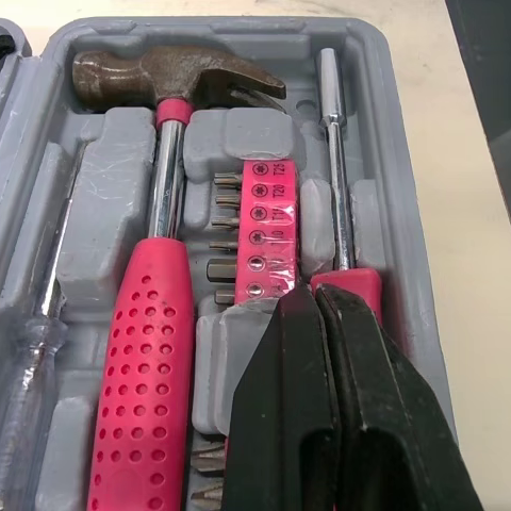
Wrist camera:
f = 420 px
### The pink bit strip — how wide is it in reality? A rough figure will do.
To grasp the pink bit strip, the gripper must open about 16 mm.

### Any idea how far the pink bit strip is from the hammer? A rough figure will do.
Straight-line distance, the pink bit strip to the hammer: 36 mm.

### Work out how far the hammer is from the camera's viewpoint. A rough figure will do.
The scene depth at the hammer is 105 mm.

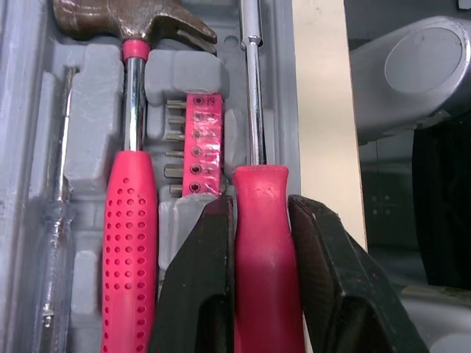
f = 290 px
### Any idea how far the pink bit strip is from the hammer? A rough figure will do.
Straight-line distance, the pink bit strip to the hammer: 41 mm.

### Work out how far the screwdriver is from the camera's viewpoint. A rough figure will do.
The scene depth at the screwdriver is 90 mm.

